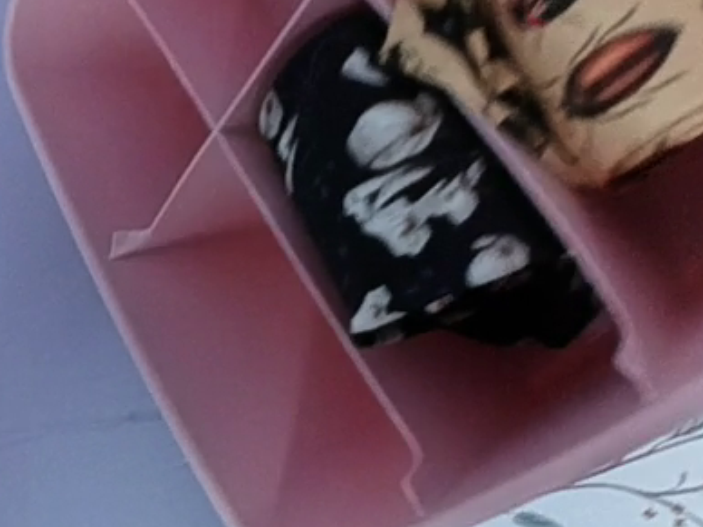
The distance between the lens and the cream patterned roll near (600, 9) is 0.10m.
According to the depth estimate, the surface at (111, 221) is 0.19m from the camera.
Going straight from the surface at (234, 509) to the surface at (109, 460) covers 0.15m.
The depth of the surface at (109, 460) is 0.28m.
